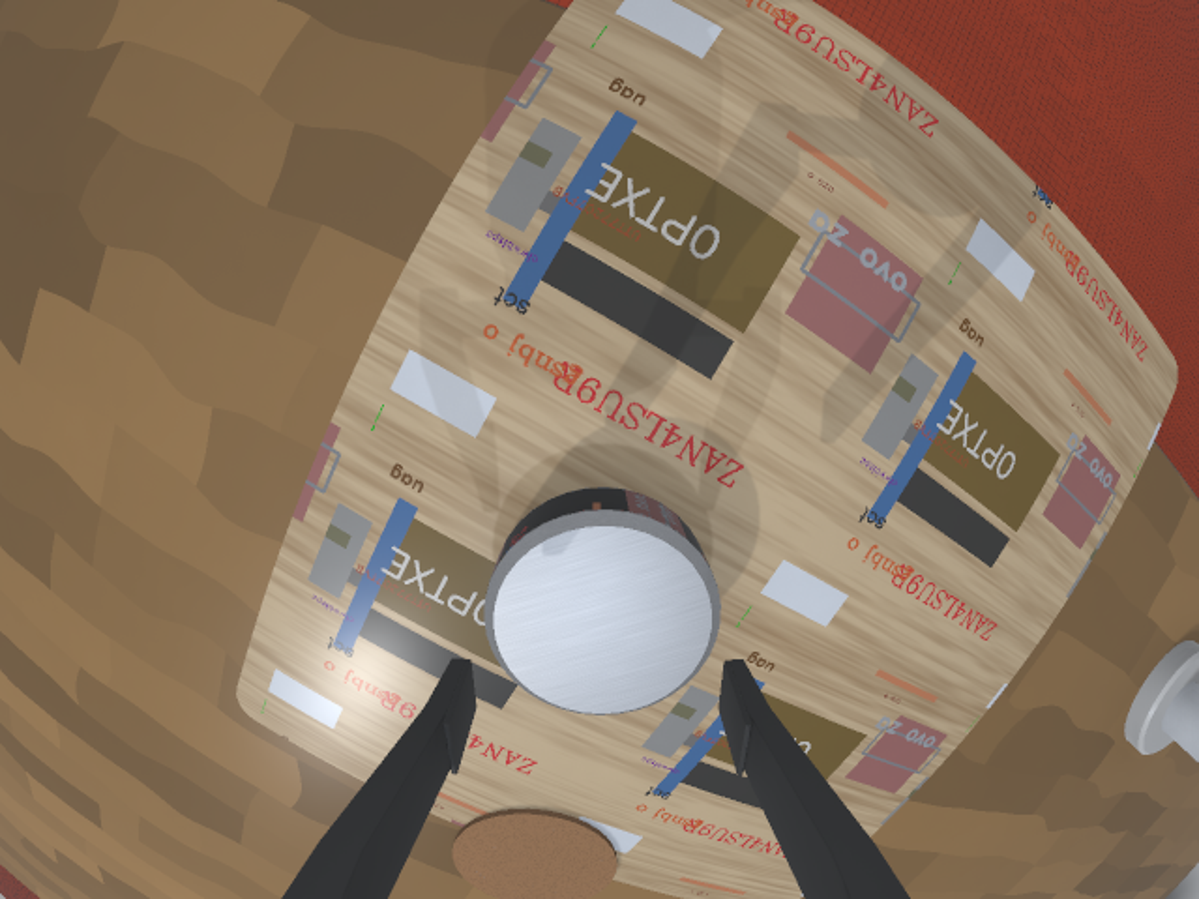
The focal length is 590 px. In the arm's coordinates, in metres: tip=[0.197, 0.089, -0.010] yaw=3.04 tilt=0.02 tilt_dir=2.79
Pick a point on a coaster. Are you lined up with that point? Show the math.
Coaster: at (534, 854)
Where the gripper would land: (596, 619)
Offset right in the picture ≈ -0.033 m
Offset up in the picture ≈ -0.172 m
Picture right, in the arm's axes = (cos(yaw), sin(yaw)) = (cos(3.04), sin(3.04)) = (-0.995, 0.101)
Picture up, in the arm's axes = (-sin(yaw), cos(yaw)) = (-0.101, -0.995)
Move = offset right · picture right + offset up · picture up = -0.033 · (-0.995, 0.101) + (-0.172) · (-0.101, -0.995) = (0.050, 0.168) m
Target = tip + move = (0.197, 0.089) + (0.050, 0.168) = (0.247, 0.257) m
Distance to move = √(0.050² + 0.168²) = 0.175 m
Lined up (within 0.02 m)? 0.175 ≥ 0.02, so no
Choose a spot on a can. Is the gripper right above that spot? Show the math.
Can: at (602, 602)
Where the gripper would land: (596, 619)
Offset right in the picture ≈ 0.002 m
Offset up in the picture ≈ 0.007 m
Picture right, in the arm's axes = (cos(yaw), sin(yaw)) = (cos(3.04), sin(3.04)) = (-0.995, 0.101)
Picture up, in the arm's axes = (-sin(yaw), cos(yaw)) = (-0.101, -0.995)
Move = offset right · picture right + offset up · picture up = 0.002 · (-0.995, 0.101) + 0.007 · (-0.101, -0.995) = (-0.003, -0.007) m
Target = tip + move = (0.197, 0.089) + (-0.003, -0.007) = (0.194, 0.082) m
Distance to move = √((-0.003)² + (-0.007)²) = 0.008 m
Lined up (within 0.02 m)? 0.008 < 0.02, so yes
